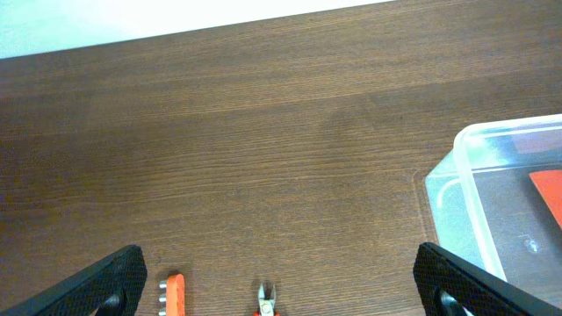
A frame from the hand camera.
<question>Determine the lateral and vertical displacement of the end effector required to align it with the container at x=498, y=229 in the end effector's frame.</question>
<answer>21.6 cm right, then 11.4 cm down</answer>
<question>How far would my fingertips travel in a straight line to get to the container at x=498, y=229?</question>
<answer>28.7 cm</answer>
